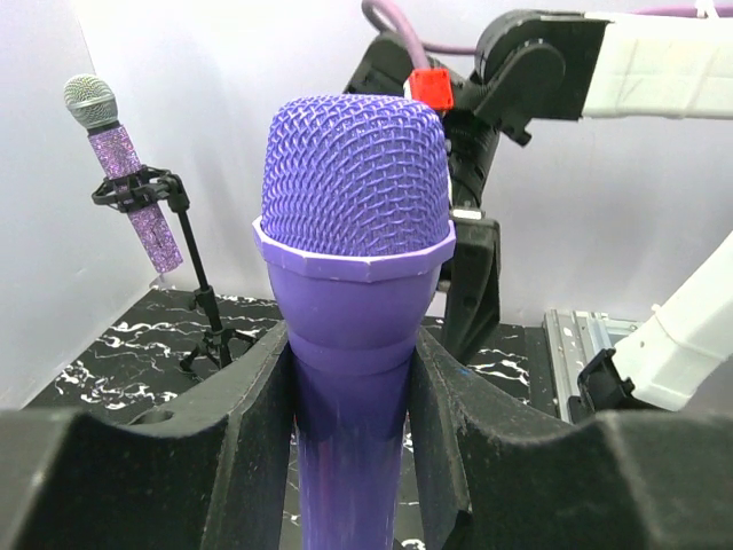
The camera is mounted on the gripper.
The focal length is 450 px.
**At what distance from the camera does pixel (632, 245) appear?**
65.7 centimetres

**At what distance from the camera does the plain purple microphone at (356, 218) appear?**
8.9 centimetres

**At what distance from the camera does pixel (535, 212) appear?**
65.9 centimetres

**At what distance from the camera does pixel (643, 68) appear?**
26.6 centimetres

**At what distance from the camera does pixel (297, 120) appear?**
9.0 centimetres

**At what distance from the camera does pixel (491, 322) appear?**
30.2 centimetres

